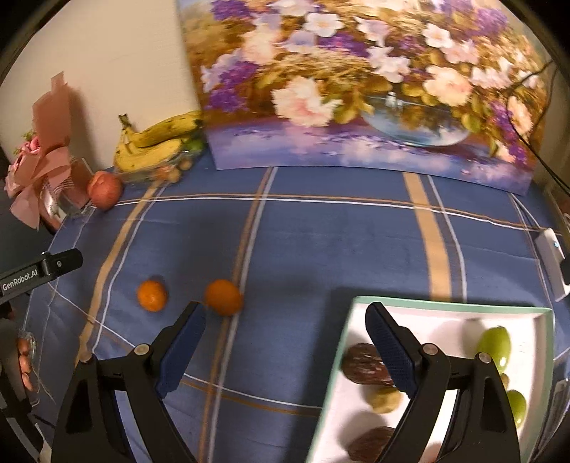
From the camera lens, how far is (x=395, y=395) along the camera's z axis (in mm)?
123

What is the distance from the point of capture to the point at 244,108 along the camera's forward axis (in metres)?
0.26

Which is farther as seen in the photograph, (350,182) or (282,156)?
(282,156)

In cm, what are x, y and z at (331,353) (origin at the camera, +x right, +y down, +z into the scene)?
(4.1, 9.4, 17.0)

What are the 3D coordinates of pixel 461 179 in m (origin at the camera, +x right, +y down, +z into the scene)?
(0.280, -0.103, 0.250)

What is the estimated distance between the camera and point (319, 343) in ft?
0.58

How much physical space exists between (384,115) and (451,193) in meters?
0.15

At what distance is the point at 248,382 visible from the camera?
0.545ft

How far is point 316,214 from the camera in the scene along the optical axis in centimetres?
25.0

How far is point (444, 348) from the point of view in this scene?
0.15 metres

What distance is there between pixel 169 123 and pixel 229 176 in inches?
5.69

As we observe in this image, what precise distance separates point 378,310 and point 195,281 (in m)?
0.20

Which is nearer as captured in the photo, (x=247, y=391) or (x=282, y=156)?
(x=247, y=391)

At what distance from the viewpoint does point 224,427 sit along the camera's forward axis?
142 millimetres

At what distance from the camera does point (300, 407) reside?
14.8cm

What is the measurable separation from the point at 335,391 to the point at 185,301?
0.574 ft

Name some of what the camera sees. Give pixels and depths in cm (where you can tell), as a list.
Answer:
- white tray [445,310]: 15.3 cm
- white charger [550,254]
- flower painting [356,82]: 20.3 cm
- green mango [493,344]

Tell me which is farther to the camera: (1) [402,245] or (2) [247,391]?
(1) [402,245]
